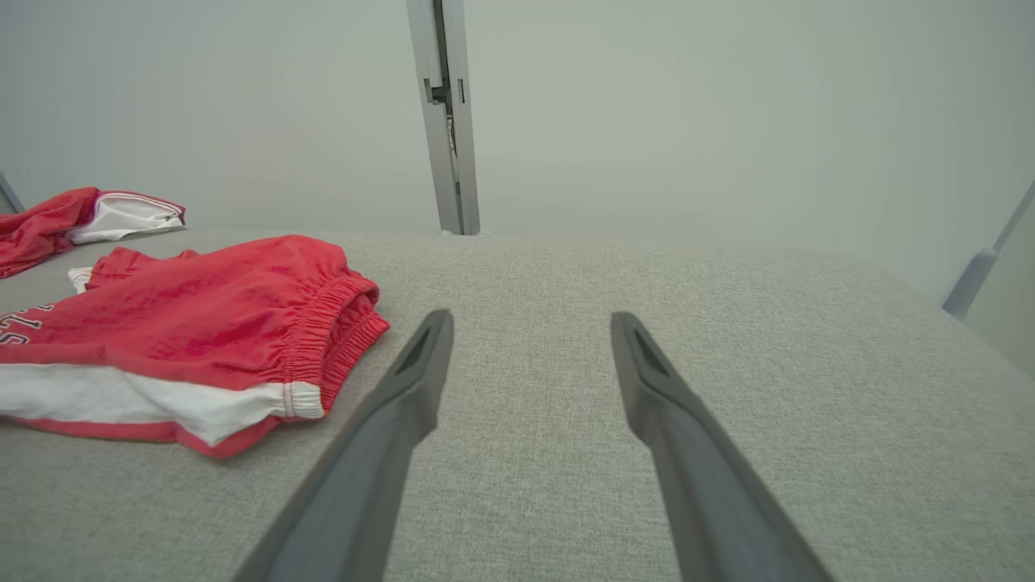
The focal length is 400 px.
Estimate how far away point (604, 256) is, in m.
0.387
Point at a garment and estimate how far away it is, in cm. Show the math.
Position in the image: (87, 215)
Opposite edges: (77, 189), (91, 241)
Apparent span = sqrt((91 - 77)^2 + (241 - 189)^2) = 54 px
Physical span ≈ 6.4 cm
Depth = focal length * physical span / apparent span = 400 * 6.4 / 54 = 47.4 cm
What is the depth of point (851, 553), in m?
0.165
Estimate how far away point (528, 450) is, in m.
0.208
